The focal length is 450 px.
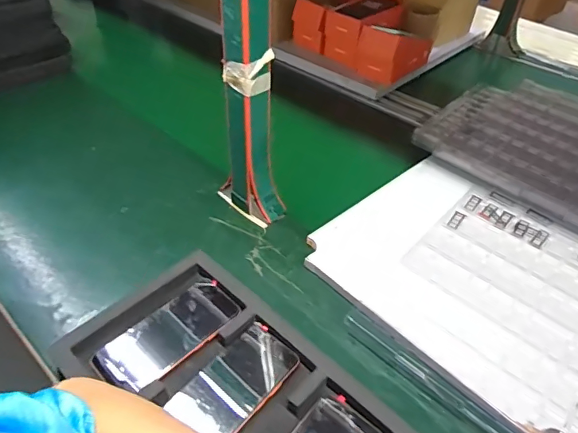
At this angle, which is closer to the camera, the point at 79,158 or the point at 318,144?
the point at 79,158

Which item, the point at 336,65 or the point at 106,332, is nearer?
the point at 106,332

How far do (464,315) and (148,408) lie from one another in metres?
0.412

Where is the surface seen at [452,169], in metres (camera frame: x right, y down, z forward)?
(0.291, -0.083, 0.809)

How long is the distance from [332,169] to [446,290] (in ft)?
1.913

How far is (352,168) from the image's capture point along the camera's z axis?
3.726 ft

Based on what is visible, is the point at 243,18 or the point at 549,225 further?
the point at 549,225

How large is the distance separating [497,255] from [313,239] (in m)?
0.268

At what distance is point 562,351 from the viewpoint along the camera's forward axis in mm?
557

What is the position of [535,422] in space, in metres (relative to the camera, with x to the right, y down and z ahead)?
(0.264, 0.222, 0.486)

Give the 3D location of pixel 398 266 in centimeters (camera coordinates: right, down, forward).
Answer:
(15.8, 7.1, 65.4)

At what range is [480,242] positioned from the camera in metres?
0.683

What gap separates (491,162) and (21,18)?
3.467 feet

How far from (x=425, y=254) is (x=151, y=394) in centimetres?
41.0

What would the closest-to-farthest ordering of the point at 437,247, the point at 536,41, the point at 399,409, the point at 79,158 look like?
the point at 399,409, the point at 437,247, the point at 79,158, the point at 536,41

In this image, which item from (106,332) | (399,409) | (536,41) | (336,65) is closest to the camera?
(399,409)

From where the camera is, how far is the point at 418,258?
656 millimetres

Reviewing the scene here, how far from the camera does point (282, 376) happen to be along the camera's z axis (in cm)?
51.8

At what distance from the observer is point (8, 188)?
957 millimetres

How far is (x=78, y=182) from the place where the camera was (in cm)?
97.9

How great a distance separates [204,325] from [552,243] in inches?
20.61

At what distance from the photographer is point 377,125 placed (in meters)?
1.100

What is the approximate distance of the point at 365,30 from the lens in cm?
104.2
